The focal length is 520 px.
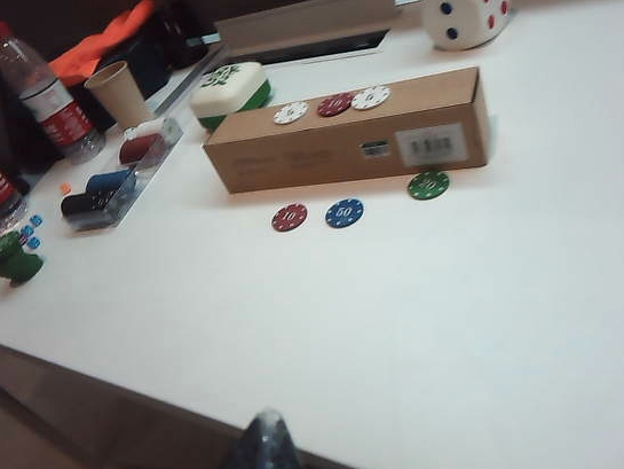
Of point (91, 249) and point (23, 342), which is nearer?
point (23, 342)

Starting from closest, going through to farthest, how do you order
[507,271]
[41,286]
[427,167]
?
[507,271] < [427,167] < [41,286]

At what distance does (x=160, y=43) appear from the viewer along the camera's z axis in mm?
978

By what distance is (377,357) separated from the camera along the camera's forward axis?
366 millimetres

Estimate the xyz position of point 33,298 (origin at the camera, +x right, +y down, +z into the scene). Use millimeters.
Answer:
(-316, 72, 600)

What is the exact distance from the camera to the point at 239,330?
1.433ft

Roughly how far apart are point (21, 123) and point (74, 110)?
0.109 metres

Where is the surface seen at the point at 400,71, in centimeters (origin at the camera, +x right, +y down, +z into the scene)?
(11.3, -20.9, 66.3)

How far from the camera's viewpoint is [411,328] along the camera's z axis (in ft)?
1.223

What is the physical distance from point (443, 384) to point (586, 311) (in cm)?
10.2

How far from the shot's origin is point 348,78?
27.79 inches

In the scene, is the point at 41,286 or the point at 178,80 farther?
the point at 178,80

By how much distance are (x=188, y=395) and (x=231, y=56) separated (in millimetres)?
706

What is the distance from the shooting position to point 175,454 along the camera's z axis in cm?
117.2

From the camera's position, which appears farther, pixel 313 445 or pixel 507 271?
pixel 507 271

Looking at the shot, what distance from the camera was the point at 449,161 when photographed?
476 millimetres

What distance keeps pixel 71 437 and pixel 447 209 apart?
1.255 m

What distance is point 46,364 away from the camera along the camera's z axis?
0.509 meters

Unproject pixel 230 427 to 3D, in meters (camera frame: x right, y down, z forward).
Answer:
(-0.057, 0.135, 0.373)

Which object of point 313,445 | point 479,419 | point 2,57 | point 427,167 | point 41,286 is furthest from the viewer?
point 2,57

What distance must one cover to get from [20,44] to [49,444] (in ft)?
3.341

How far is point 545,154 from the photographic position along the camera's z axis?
0.450 metres

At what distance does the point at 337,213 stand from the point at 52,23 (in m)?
1.002
